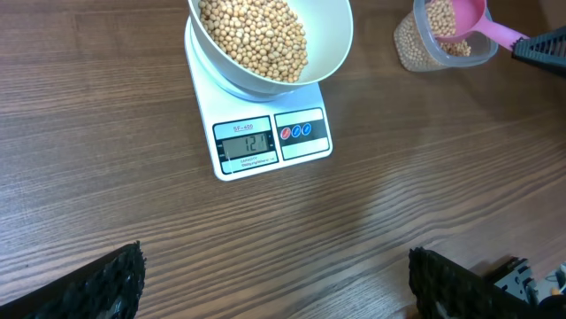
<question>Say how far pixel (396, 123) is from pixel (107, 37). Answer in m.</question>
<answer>Roughly 0.388 meters</answer>
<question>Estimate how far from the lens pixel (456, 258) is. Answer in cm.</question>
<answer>Roughly 43.8 centimeters</answer>
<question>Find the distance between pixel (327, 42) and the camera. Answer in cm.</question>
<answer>Roughly 31.9 centimeters</answer>
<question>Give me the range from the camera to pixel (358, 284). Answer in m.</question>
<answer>Roughly 0.362 meters</answer>
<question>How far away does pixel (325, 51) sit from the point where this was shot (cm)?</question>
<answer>Roughly 31.9 centimeters</answer>
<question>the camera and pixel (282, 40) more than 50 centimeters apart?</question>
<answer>No</answer>
